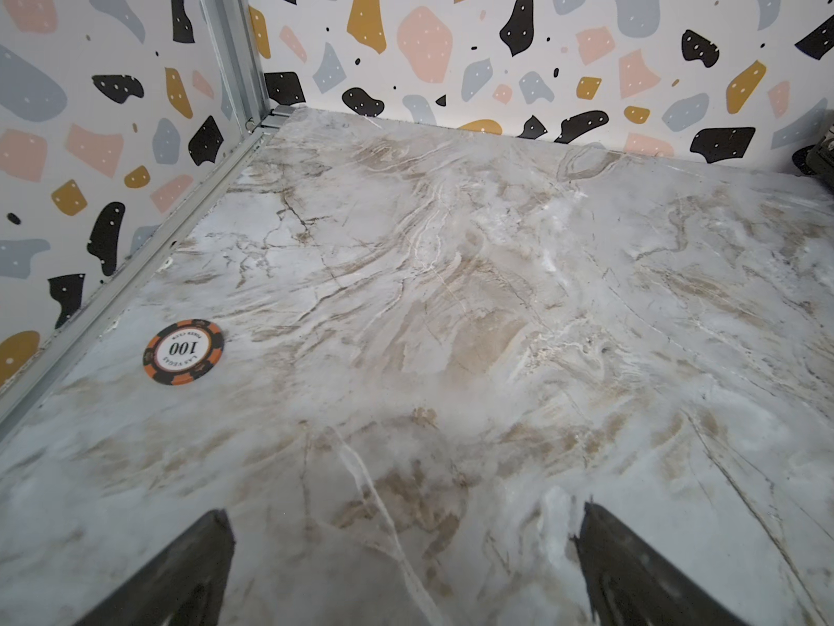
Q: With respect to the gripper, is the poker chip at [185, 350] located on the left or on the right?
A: left
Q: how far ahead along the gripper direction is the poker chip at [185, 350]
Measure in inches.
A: around 4.1 inches
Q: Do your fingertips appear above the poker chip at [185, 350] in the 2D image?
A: no
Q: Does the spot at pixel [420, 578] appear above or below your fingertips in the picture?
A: below
